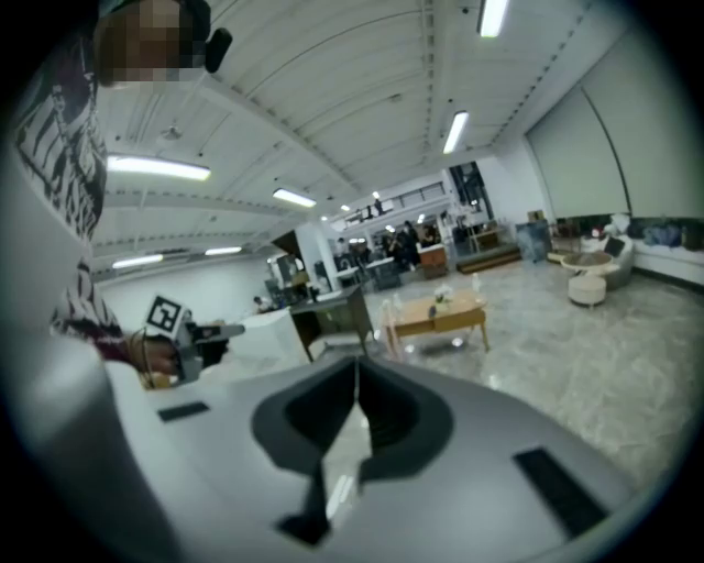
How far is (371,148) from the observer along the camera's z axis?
259.2 cm

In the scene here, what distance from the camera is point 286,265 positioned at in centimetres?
568.6

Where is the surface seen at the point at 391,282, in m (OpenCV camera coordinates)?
(0.947, 0.152, 4.500)

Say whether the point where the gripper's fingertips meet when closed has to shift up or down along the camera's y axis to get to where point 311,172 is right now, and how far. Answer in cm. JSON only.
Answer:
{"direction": "up", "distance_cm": 204.4}

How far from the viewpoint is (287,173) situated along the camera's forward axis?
8.339ft

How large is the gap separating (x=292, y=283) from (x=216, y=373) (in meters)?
3.51

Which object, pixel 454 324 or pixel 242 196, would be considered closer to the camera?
pixel 454 324

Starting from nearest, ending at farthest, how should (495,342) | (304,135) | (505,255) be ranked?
(495,342), (304,135), (505,255)

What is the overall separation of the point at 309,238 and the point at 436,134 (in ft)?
14.68

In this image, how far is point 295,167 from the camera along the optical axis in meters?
2.46

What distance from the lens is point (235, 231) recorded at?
4.09 metres

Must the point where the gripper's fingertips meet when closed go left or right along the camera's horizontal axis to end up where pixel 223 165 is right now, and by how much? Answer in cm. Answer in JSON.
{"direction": "left", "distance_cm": 184.2}

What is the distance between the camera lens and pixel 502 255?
10.466 ft

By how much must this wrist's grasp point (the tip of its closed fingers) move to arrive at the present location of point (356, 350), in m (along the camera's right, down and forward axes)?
(0.009, 0.870, 1.855)

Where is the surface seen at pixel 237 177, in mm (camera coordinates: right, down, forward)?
(-1902, -1574, 2052)

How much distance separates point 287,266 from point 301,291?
112.5 centimetres

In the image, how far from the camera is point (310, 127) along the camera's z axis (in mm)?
1668

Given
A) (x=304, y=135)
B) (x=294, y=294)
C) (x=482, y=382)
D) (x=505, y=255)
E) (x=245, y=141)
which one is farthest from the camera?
(x=294, y=294)

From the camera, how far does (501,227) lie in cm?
383.7

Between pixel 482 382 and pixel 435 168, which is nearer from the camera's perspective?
pixel 482 382

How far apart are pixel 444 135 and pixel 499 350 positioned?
3.63 m

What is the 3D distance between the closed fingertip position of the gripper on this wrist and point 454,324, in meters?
1.34

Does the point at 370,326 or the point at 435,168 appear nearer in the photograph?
the point at 370,326

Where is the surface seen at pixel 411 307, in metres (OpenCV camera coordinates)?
(0.546, 0.306, 1.575)

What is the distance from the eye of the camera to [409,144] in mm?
2665

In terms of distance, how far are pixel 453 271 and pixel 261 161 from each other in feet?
15.54

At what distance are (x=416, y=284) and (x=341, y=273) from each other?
2.09 metres
